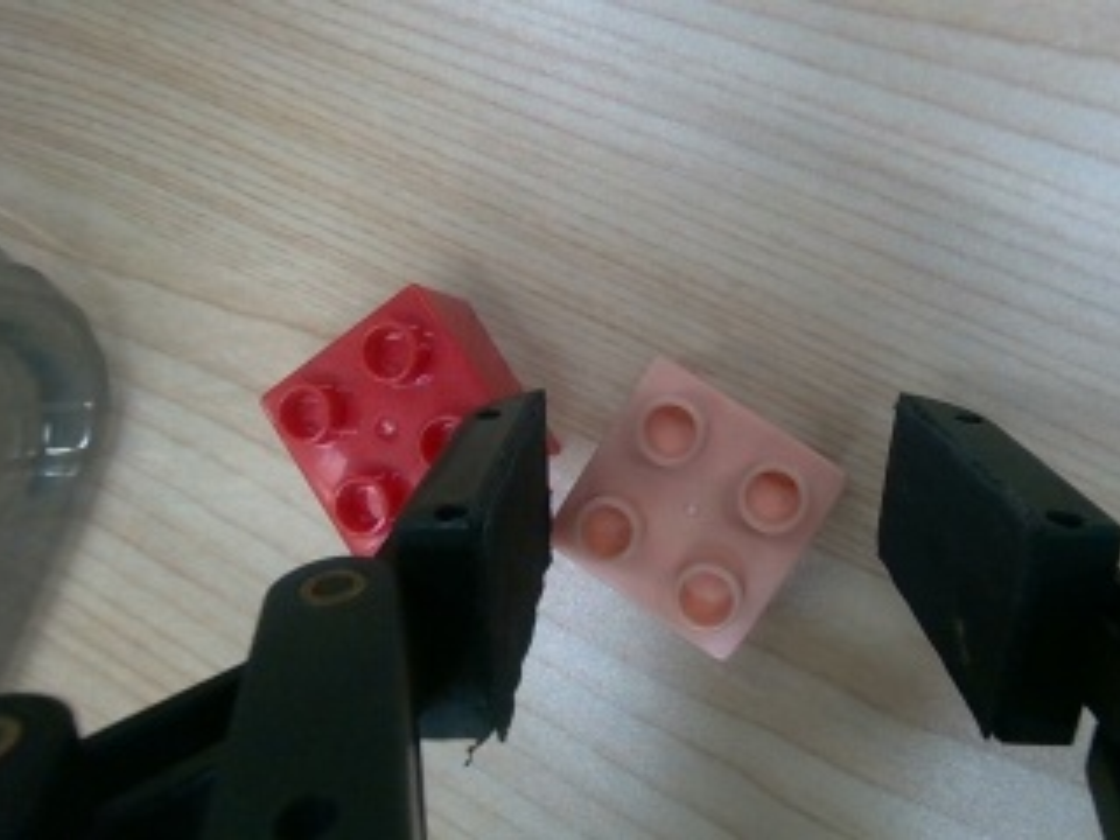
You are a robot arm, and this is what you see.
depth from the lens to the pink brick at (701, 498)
Its depth is about 0.106 meters.
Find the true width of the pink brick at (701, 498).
Looks like 0.031 meters.
